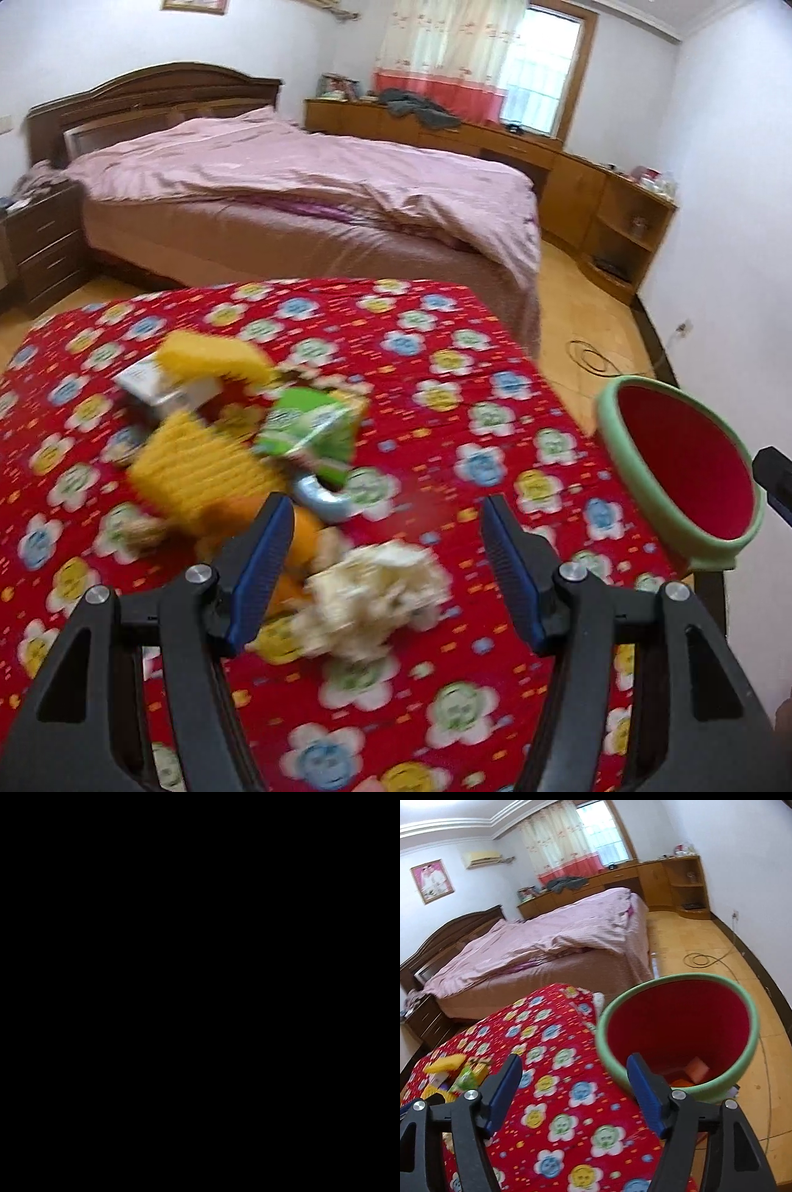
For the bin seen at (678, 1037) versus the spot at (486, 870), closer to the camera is the bin seen at (678, 1037).
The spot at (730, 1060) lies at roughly 0.9 feet from the camera.
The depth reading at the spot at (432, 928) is 5.6 feet.
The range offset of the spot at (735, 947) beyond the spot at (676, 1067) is 3.2 feet.
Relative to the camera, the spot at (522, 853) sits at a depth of 9.5 feet.
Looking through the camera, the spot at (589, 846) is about 8.5 feet away.
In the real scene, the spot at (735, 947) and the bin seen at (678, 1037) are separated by 5.1 feet, point to point.
